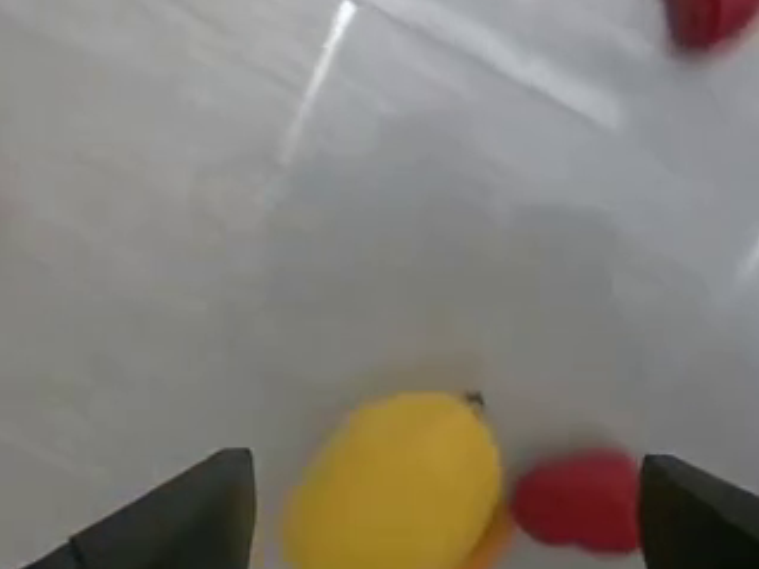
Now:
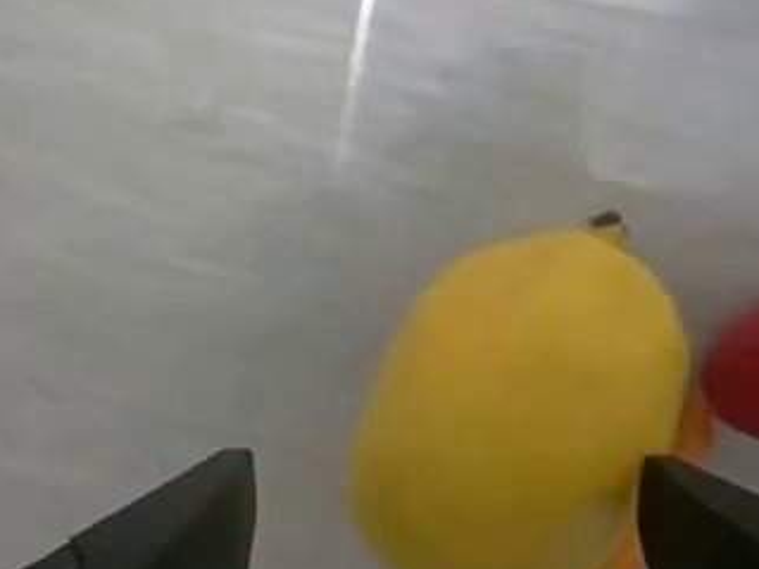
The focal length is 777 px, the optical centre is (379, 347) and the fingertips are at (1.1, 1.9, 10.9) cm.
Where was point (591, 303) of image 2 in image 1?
[451, 453]
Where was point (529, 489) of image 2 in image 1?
[396, 546]
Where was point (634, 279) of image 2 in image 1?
[480, 441]
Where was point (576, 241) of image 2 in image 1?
[453, 407]
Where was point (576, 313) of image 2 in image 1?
[444, 454]
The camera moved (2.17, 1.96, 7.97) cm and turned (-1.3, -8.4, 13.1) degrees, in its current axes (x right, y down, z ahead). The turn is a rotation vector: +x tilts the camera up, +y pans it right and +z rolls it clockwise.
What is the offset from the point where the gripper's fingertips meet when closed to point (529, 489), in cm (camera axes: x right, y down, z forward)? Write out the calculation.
In image 1: (396, 546)
Lens distortion: small
With the camera's turn undone = (396, 546) rotated by (1.3, 8.4, -13.1) degrees = (553, 509)
Parallax in x = 553 - 529 = 24 px
Pixels from centre = 553 - 379 = 174 px
Depth = (focal length * move right - pixels from centre * move ahead) / parallax = (777 * 2.17 - 174 * 7.97) / 24 = (1686.09 - 1386.78) / 24 = 299.31 / 24 = 12.5 cm
Right of the camera = (x - centre x) * depth / focal length = (529 - 379) * 12.5 / 777 = 2.4 cm
Down from the camera = (y - centre y) * depth / focal length = (489 - 347) * 12.5 / 777 = 2.3 cm
From the fingertips = (right, down, depth) - fingertips = (2.4, 2.3, 12.5) - (1.1, 1.9, 10.9) = (1.3, 0.4, 1.6) cm
Between the fingers? maybe
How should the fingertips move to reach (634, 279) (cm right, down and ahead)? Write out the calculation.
In image 1: (480, 441)
Lens distortion: small
With the camera's turn undone = (480, 441) rotated by (1.3, 8.4, -13.1) degrees = (615, 387)
Parallax in y = 387 - 279 = 108 px
Pixels from centre = 387 - 347 = 40 px
Depth = (focal length * move down - pixels from centre * move ahead) / parallax = (777 * 1.96 - 40 * 7.97) / 108 = (1522.92 - 318.8) / 108 = 1204.12 / 108 = 11.1 cm
Right of the camera = (x - centre x) * depth / focal length = (634 - 379) * 11.1 / 777 = 3.6 cm
Down from the camera = (y - centre y) * depth / focal length = (279 - 347) * 11.1 / 777 = -1.0 cm
From the fingertips = (right, down, depth) - fingertips = (3.6, -1.0, 11.1) - (1.1, 1.9, 10.9) = (2.5, -2.9, 0.2) cm
Between the fingers? no
